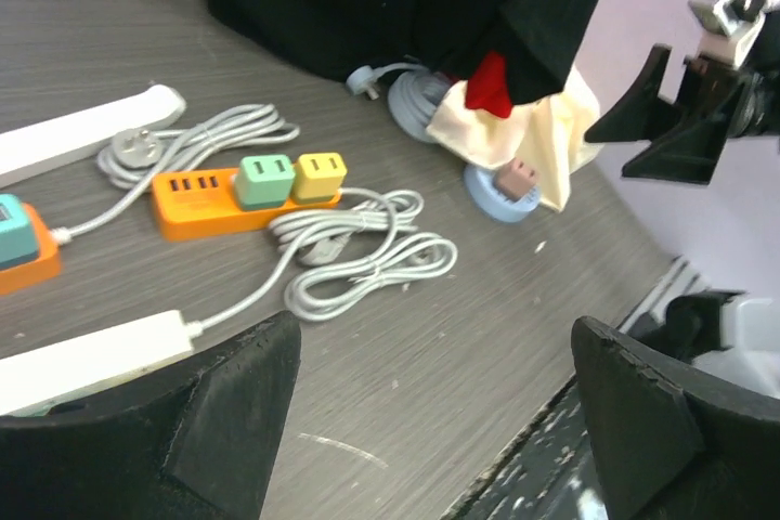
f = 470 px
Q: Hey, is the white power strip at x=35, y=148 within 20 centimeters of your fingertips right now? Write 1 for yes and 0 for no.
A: 0
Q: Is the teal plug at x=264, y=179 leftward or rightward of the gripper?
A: Left.
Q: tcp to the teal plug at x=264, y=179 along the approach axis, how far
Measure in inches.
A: 8.3 inches.
